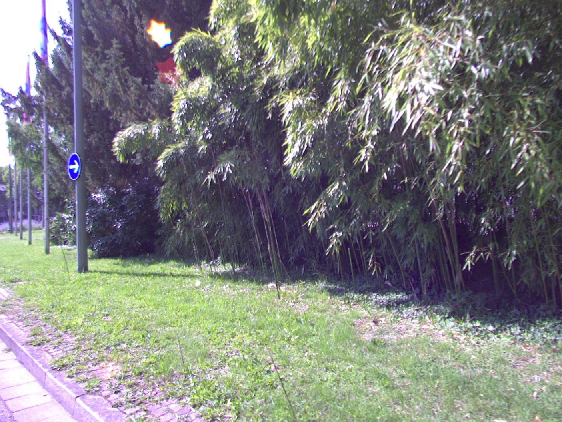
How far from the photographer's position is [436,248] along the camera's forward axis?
503 centimetres

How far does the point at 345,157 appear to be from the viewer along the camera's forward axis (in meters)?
5.32

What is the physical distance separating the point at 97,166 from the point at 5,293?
17.3 feet

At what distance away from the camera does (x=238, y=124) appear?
6.79 metres

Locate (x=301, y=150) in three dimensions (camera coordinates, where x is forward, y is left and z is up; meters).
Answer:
(6.43, -0.32, 0.94)

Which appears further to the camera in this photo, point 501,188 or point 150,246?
point 150,246

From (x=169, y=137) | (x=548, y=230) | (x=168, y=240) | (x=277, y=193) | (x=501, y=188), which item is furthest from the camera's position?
(x=168, y=240)

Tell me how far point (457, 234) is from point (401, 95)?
2.84m

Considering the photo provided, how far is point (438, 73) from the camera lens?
2.14 meters

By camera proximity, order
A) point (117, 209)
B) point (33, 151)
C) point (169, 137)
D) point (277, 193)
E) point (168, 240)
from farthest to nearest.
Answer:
point (33, 151)
point (117, 209)
point (168, 240)
point (169, 137)
point (277, 193)

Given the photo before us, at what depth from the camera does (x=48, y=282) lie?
27.6ft

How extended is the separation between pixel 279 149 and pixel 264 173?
0.50 metres

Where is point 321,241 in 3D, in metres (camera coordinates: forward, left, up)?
(7.74, -0.79, -0.58)

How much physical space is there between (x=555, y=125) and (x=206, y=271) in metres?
7.25

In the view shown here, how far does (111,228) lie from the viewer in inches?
506

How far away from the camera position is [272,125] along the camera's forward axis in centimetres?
657

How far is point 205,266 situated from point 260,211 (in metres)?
2.42

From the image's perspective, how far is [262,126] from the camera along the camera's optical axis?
647cm

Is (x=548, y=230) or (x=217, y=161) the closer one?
(x=548, y=230)

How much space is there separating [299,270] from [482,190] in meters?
4.26

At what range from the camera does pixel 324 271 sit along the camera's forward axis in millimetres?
7793

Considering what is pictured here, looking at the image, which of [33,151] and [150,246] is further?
[33,151]

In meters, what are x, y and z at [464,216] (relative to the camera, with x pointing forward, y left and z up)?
(4.89, -2.29, -0.06)
